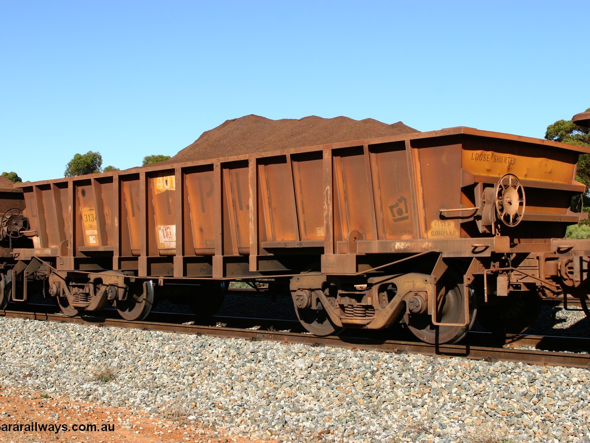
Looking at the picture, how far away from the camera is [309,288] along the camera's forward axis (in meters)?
9.56

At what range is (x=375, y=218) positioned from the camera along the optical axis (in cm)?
876

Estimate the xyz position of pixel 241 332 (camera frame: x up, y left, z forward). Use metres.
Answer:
(-1.87, 0.90, 10.22)

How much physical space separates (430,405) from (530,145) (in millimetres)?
4184

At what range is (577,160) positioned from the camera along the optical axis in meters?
9.56

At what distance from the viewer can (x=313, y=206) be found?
9.44 meters

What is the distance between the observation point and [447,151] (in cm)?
793

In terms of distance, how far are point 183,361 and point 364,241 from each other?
124 inches

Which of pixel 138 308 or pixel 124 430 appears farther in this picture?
pixel 138 308

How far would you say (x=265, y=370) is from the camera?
8.00 metres

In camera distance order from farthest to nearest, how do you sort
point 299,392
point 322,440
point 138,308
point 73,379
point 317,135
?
point 317,135 → point 138,308 → point 73,379 → point 299,392 → point 322,440

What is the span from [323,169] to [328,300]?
204 centimetres

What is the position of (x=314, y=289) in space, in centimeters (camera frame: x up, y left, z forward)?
(-106, -30, 952)

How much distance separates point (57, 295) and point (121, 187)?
10.7 ft

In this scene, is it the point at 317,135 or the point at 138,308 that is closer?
the point at 138,308

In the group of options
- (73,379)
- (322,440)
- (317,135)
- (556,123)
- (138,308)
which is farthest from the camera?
(317,135)

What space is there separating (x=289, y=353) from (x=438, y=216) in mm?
2826

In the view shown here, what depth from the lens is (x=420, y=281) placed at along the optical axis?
327 inches

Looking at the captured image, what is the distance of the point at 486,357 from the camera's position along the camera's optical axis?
7575 mm

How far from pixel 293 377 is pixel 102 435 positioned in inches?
94.6

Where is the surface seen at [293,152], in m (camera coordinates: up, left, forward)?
(1.08, 0.02, 9.46)

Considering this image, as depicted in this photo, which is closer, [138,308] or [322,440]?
[322,440]

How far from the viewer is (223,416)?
265 inches
